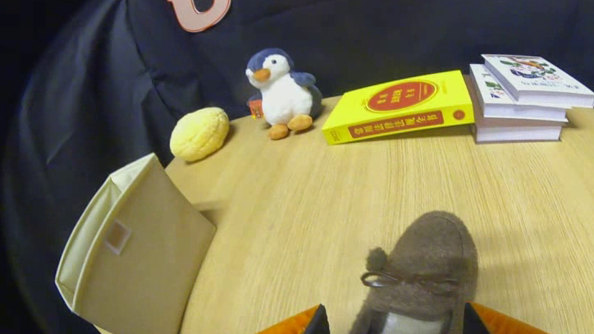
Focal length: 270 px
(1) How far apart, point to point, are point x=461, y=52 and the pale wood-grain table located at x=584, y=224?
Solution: roughly 20.9 in
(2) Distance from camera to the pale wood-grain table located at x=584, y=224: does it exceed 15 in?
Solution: no
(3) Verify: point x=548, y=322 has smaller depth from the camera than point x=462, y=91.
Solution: yes
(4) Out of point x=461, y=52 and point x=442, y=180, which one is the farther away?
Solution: point x=461, y=52
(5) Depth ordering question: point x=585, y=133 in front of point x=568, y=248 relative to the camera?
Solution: no
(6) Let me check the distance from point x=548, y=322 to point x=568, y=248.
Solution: roughly 4.0 in
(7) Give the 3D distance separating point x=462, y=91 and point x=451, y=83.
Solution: roughly 2.0 in
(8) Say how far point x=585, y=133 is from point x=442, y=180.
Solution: roughly 12.0 in
